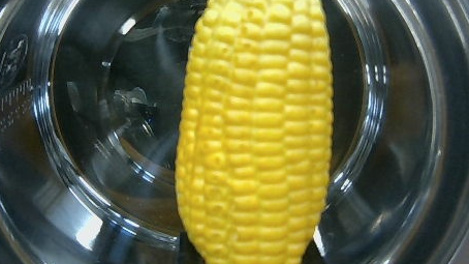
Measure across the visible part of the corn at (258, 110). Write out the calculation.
True size: about 4.4 cm
Edges: (182, 106), (331, 115)
Size in the image = sqrt((331 - 182)^2 + (115 - 106)^2) = 149 px
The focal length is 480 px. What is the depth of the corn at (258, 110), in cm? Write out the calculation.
Depth = focal length * true size / size in the image = 480 * 4.4 / 149 = 14.2 cm
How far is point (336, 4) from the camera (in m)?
0.248
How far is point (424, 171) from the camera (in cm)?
22.6
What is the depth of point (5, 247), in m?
0.218
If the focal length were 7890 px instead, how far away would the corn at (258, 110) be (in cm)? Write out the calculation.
Depth = focal length * true size / size in the image = 7890 * 4.4 / 149 = 233.0 cm
